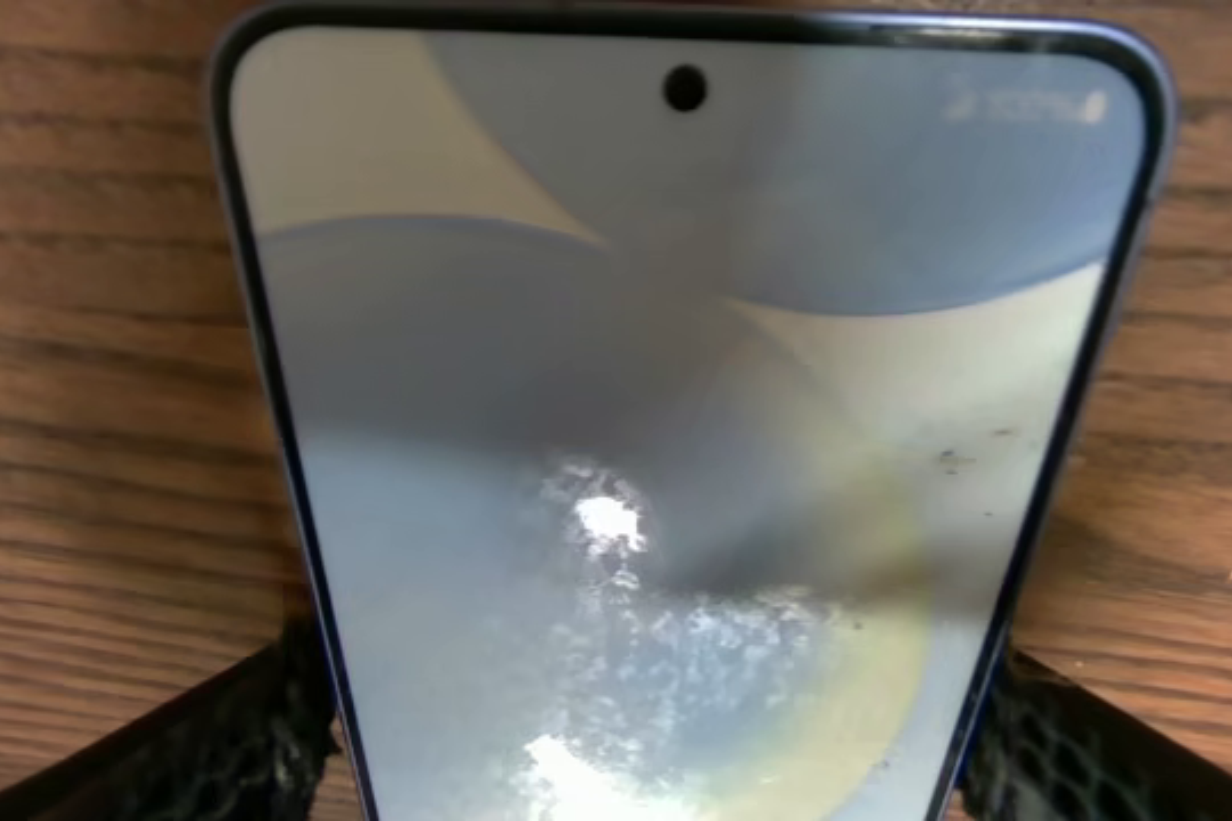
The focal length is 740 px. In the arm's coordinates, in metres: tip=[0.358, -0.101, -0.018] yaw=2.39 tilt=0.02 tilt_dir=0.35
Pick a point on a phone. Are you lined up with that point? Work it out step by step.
Phone: pixel (685, 258)
Spot straight below the gripper: (642, 673)
Offset right in the picture ≈ 0.003 m
Offset up in the picture ≈ 0.056 m
Picture right, in the arm's axes = (cos(yaw), sin(yaw)) = (cos(2.39), sin(2.39)) = (-0.731, 0.683)
Picture up, in the arm's axes = (-sin(yaw), cos(yaw)) = (-0.683, -0.731)
Move = offset right · picture right + offset up · picture up = 0.003 · (-0.731, 0.683) + 0.056 · (-0.683, -0.731) = (-0.040, -0.039) m
Goal = tip + move = (0.358, -0.101) + (-0.040, -0.039) = (0.318, -0.140) m
Distance to move = √((-0.040)² + (-0.039)²) = 0.056 m
Lined up (within 0.02 m)? 0.056 ≥ 0.02, so no
